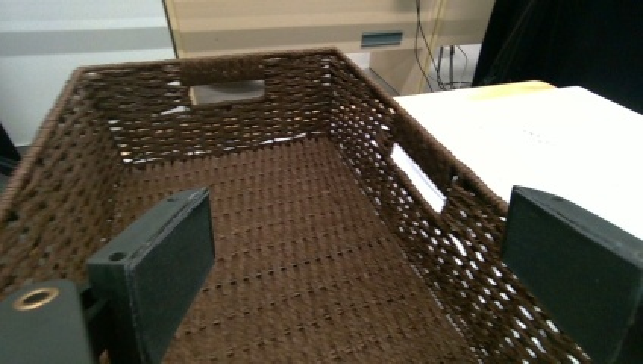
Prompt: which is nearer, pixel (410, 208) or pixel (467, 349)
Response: Pixel (467, 349) is in front.

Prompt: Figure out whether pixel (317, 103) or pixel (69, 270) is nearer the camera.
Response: Pixel (69, 270) is closer to the camera.

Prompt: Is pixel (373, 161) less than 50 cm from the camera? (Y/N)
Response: Y

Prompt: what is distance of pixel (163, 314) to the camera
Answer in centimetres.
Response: Somewhere near 7.0 cm.

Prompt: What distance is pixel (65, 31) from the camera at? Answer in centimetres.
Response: Its depth is about 108.1 cm.

